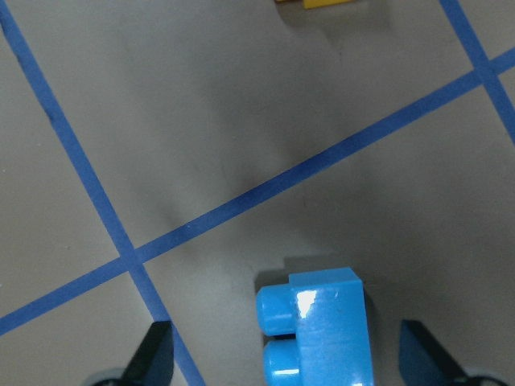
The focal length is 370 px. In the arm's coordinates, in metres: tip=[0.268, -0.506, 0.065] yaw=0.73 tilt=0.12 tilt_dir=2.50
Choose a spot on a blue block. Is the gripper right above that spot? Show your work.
Blue block: pixel (319, 307)
Going straight down, the gripper lands at: (285, 304)
Error right in the picture ≈ 0.016 m
Error up in the picture ≈ 0.000 m
Picture right, in the arm's axes = (cos(yaw), sin(yaw)) = (cos(0.73), sin(0.73)) = (0.745, 0.667)
Picture up, in the arm's axes = (-sin(yaw), cos(yaw)) = (-0.667, 0.745)
Move = error right × picture right + error up × picture up = 0.016 × (0.745, 0.667) + 0.000 × (-0.667, 0.745) = (0.012, 0.011) m
New position = tip + move = (0.268, -0.506) + (0.012, 0.011) = (0.280, -0.495) m
Distance to move = √(0.012² + 0.011²) = 0.016 m
Lined up (within 0.02 m)? 0.016 < 0.02, so yes
